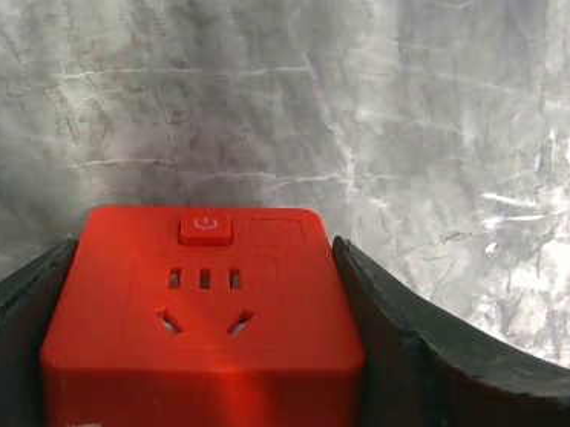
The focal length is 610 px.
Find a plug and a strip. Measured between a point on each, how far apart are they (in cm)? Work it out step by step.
Plug: at (203, 352), depth ~ 10.8 cm
Strip: at (203, 383), depth ~ 10.5 cm
Offset across the image ~ 0.4 cm
Depth offset = 10.8 - 10.5 = 0.3 cm
Total distance = sqrt(offset across the image**2 + depth offset**2) = sqrt(0.4**2 + 0.3**2) = 0.5 cm
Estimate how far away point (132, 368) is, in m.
0.104
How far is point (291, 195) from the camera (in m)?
0.175
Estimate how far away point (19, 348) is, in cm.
10.5
